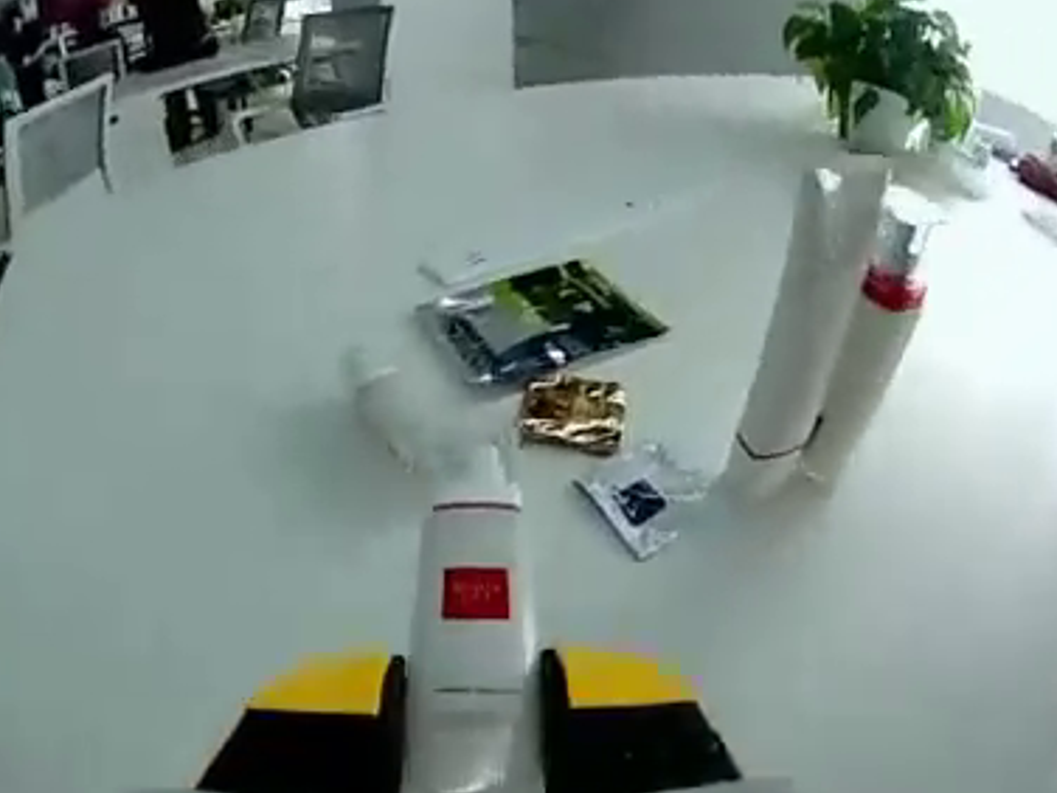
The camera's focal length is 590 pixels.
Which way, right or left, should the potted plant be shifted to be centred horizontally in the image? left
Given a 10 centimeters finger opening, is the gold sachet located at (574, 409) too wide? Answer yes or no. No.
In this photo, with respect to the potted plant, does the green-and-black packet appear left or right? left
Please state how far the small blue sachet located at (631, 501) has to travel left/right, up/down and forward/back, in directions relative to the camera, to get to the green-and-black packet located at (541, 313). [centimetres] Use signs: + is right and down and forward. [-2.6, -11.4, 13.7]
If someone slid the gold sachet located at (574, 409) over to the red label, would it travel up or down in the frame? down
Could you work out how the red label located at (473, 614) must move to reach the potted plant located at (886, 52), in terms of the camera's left/right, up/down and forward/back? [centimetres] Count right and down and forward as positive. [69.1, -56.8, 51.1]
Someone wants to drag the gold sachet located at (574, 409) to the potted plant. Do they drag it right or left in the picture? right
compared to the gold sachet located at (574, 409), is the potted plant farther from or closer to the camera? farther
